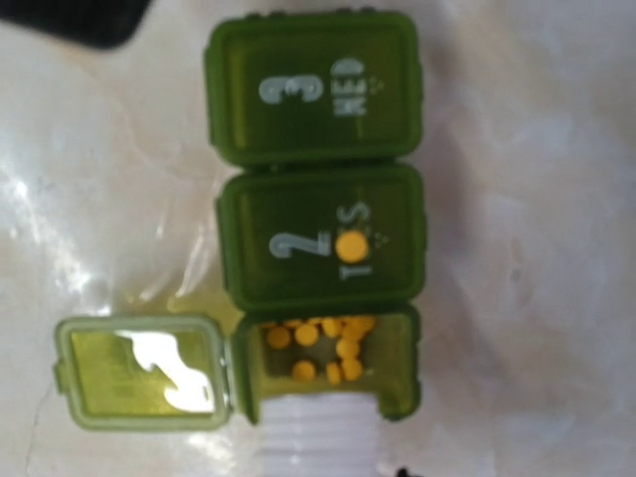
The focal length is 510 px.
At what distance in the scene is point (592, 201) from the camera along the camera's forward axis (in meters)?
0.124

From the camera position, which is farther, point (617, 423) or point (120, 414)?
point (617, 423)

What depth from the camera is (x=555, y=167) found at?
0.122m

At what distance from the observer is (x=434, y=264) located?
0.126 meters

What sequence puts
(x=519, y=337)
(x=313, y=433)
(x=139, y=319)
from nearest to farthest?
(x=313, y=433)
(x=139, y=319)
(x=519, y=337)

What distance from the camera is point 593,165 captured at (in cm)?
12.2

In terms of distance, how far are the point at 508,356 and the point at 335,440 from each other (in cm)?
7.0

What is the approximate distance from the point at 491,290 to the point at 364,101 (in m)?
0.064

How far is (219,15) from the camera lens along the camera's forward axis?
0.114 m

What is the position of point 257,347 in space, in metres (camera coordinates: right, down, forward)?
(-0.013, 0.026, 0.119)

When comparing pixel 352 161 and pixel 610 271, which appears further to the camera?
pixel 610 271

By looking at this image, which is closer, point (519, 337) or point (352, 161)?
point (352, 161)

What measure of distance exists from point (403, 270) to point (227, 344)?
42mm

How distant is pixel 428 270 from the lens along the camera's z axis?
0.126 metres

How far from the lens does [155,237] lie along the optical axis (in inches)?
4.87

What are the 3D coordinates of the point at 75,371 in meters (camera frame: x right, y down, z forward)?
(-0.056, 0.031, 0.111)

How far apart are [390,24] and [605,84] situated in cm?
6.7

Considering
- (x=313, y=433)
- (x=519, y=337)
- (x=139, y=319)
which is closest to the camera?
(x=313, y=433)

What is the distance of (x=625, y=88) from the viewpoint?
119 millimetres

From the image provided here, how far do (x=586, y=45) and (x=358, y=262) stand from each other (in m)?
0.084

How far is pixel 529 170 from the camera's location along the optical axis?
12.2cm

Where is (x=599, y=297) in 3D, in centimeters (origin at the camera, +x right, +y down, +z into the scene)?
(7.9, 1.6, 12.9)

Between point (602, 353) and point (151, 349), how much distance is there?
12.2 centimetres
